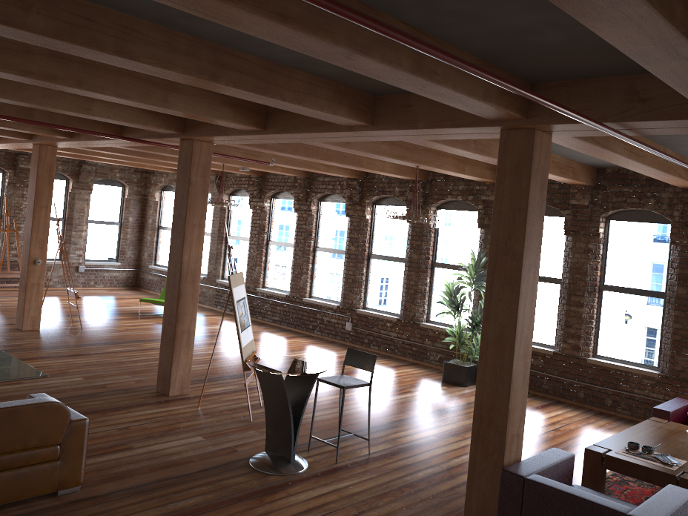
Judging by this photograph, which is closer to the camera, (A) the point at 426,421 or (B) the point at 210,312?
(A) the point at 426,421

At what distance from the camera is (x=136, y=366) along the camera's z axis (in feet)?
30.3

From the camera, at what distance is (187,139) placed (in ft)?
25.6

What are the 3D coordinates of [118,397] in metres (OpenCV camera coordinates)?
(-2.61, 1.61, 7.74)

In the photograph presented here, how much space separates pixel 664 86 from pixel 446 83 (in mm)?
1404

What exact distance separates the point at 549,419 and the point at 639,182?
3407 mm

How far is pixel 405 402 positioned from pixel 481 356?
3.79 meters

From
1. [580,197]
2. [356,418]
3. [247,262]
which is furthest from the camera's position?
[247,262]

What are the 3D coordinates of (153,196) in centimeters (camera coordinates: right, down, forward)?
(-502, -163, 1726)

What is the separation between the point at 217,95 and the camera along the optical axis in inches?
245

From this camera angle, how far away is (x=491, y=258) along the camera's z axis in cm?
502

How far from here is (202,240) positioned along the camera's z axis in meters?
8.03

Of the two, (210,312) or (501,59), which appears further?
(210,312)

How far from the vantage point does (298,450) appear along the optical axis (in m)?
6.53

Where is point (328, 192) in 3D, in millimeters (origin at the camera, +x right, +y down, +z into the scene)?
(-298, -1291, 12854)

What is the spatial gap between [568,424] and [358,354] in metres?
3.35

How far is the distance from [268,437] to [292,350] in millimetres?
5246

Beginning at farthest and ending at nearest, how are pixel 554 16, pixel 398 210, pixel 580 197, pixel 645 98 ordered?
pixel 580 197
pixel 398 210
pixel 645 98
pixel 554 16

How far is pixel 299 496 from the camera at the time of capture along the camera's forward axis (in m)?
5.46

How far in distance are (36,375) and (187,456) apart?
162cm

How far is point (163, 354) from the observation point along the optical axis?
804cm

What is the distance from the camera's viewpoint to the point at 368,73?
12.3ft

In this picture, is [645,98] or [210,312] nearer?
[645,98]
